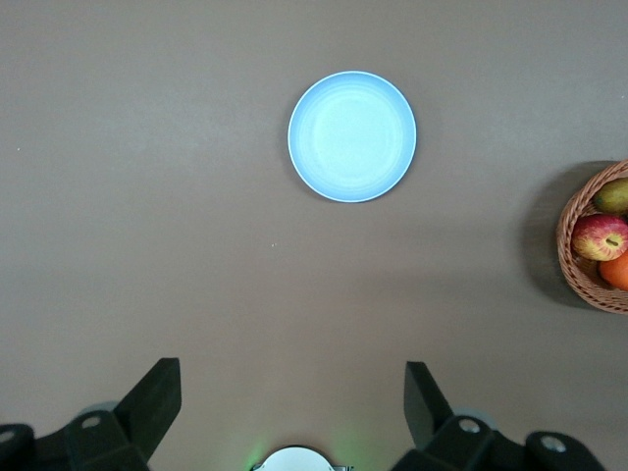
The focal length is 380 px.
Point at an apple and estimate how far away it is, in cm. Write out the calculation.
Pixel: (601, 235)
Edges: (599, 214), (599, 260)
Apparent size = 260 - 214 = 46 px
True size ≈ 6.9 cm
Depth = focal length * true size / apparent size = 380 * 6.9 / 46 = 57.0 cm
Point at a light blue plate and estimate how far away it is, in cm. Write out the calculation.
Pixel: (351, 130)
Edges: (331, 75), (372, 198)
Apparent size = sqrt((372 - 331)^2 + (198 - 75)^2) = 130 px
True size ≈ 19.8 cm
Depth = focal length * true size / apparent size = 380 * 19.8 / 130 = 57.9 cm
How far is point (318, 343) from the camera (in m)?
0.679
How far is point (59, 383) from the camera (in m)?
0.707
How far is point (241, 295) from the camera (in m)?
0.667
